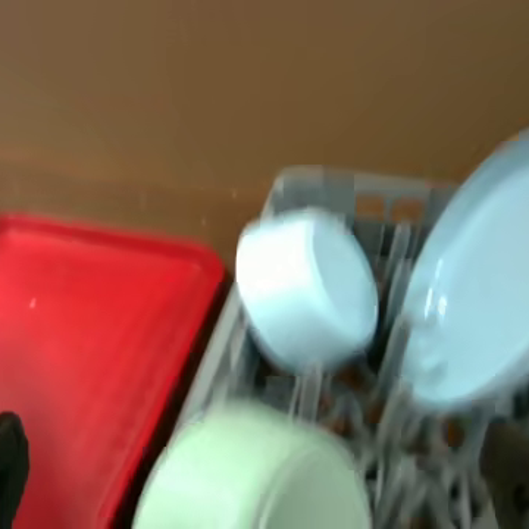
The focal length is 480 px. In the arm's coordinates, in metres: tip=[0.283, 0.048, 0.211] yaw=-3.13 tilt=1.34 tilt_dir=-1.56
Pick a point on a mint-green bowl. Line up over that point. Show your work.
Mint-green bowl: at (253, 473)
Spot straight below the gripper: below the picture
Error right in the picture ≈ 0.000 m
Error up in the picture ≈ 0.038 m
Picture right, in the arm's axes = (cos(yaw), sin(yaw)) = (cos(-3.13), sin(-3.13)) = (-1.000, -0.012)
Picture up, in the arm's axes = (-sin(yaw), cos(yaw)) = (0.012, -1.000)
Move = error right * picture right + error up * picture up = 0.000 * (-1.000, -0.012) + 0.038 * (0.012, -1.000) = (0.000, -0.038) m
Target = tip + move = (0.283, 0.048) + (0.000, -0.038) = (0.283, 0.010) m
Distance to move = sqrt(0.000^2 + (-0.038)^2) = 0.038 m
Already lined up (within 0.02 m)? 0.038 >= 0.02, so no
